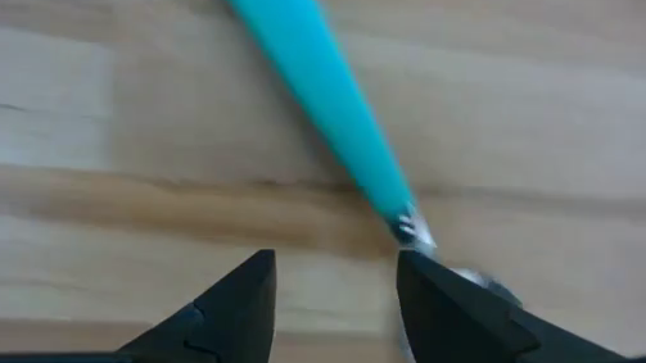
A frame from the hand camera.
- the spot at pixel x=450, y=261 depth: 0.13 meters.
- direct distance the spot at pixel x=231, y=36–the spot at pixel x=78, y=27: 0.04 meters.
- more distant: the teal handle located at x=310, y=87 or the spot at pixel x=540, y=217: The spot at pixel x=540, y=217.
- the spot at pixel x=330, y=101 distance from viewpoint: 0.11 meters.
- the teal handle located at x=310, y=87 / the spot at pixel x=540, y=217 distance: 0.08 meters.
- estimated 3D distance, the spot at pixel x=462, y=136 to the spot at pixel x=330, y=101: 0.04 meters.
